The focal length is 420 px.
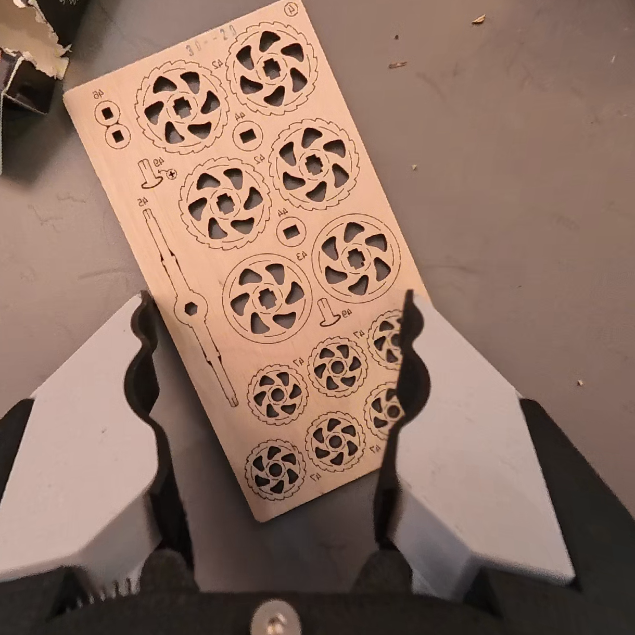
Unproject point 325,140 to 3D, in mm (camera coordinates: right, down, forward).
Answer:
(1, -62, 153)

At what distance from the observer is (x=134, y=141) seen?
14.4cm

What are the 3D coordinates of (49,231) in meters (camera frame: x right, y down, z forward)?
(-0.095, -0.030, 0.141)

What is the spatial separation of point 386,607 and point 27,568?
1.94 inches

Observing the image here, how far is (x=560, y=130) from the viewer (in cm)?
17.0

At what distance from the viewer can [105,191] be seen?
0.141m

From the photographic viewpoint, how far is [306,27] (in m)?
0.153

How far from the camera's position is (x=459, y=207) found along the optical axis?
0.164 m

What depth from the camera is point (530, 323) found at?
166 millimetres

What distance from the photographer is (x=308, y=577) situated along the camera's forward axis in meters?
0.150

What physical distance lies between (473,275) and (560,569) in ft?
0.385

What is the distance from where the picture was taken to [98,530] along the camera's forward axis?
0.059 metres

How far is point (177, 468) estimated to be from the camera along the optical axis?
0.474 feet

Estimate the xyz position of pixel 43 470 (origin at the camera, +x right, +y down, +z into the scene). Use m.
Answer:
(-0.048, 0.027, 0.067)
